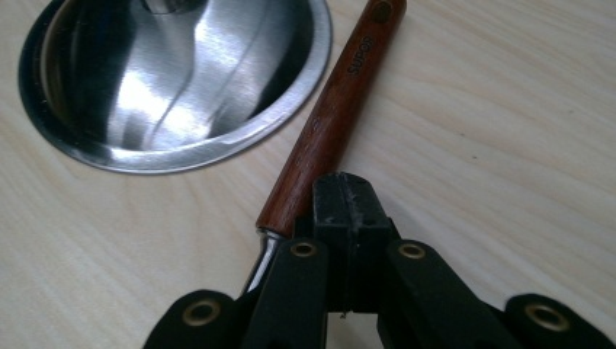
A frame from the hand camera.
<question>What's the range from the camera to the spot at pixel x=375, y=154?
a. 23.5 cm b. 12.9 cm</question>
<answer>b.</answer>
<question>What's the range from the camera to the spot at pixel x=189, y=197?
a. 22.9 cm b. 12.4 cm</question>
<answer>b.</answer>
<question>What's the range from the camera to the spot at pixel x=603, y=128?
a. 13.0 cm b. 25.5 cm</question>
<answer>a.</answer>
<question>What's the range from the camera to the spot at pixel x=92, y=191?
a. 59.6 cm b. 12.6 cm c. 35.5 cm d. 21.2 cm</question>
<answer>b.</answer>
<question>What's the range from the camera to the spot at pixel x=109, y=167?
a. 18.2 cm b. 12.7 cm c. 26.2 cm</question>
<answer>b.</answer>
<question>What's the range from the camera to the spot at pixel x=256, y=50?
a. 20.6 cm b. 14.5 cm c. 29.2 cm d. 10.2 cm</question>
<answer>b.</answer>
